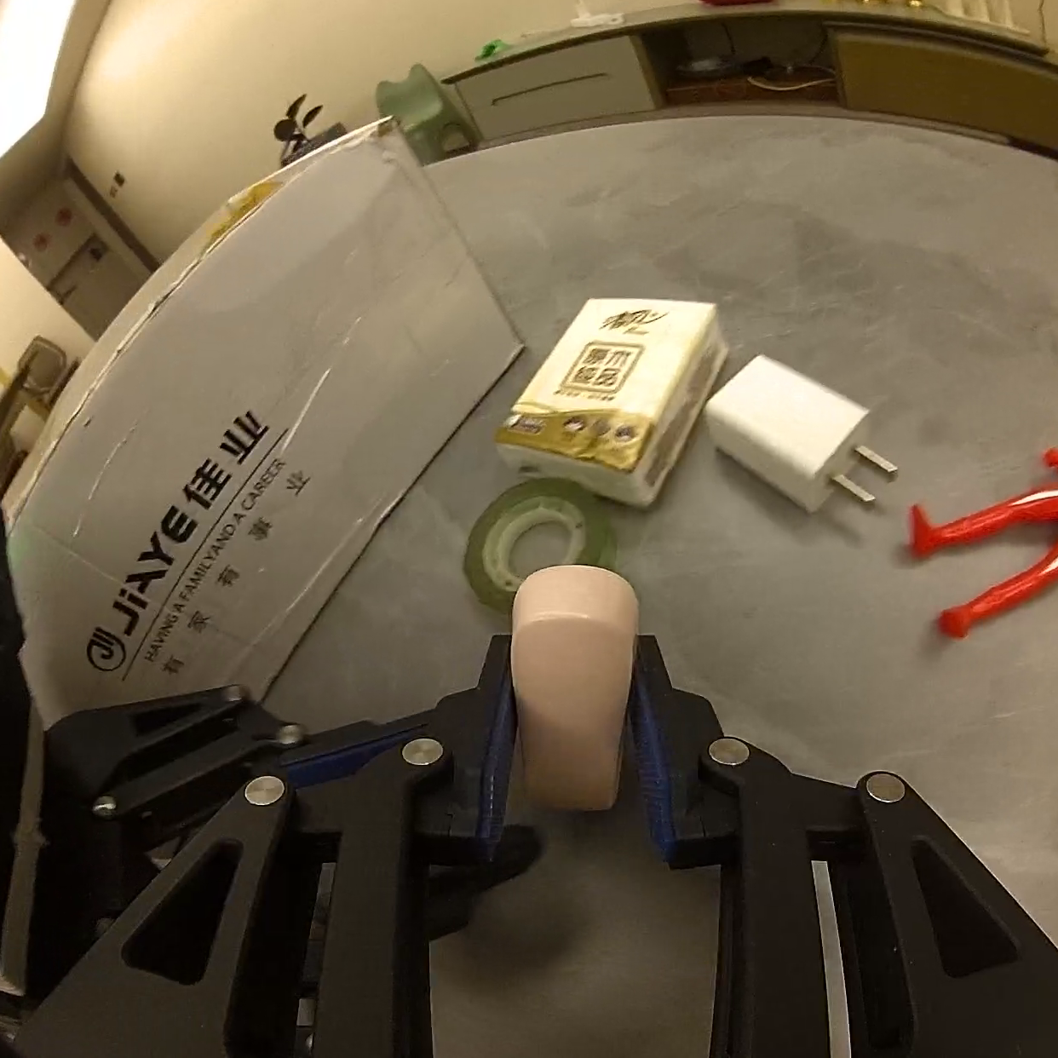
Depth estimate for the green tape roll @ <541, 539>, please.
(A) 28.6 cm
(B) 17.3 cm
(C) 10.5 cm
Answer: (B)
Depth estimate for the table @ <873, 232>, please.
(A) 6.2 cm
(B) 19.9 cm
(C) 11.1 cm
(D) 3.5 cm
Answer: (B)
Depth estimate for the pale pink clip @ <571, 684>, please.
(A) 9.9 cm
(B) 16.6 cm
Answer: (A)
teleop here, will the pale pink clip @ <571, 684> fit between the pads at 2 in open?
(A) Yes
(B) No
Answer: (A)
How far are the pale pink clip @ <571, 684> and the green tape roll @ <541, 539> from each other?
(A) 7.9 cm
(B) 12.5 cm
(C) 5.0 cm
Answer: (A)
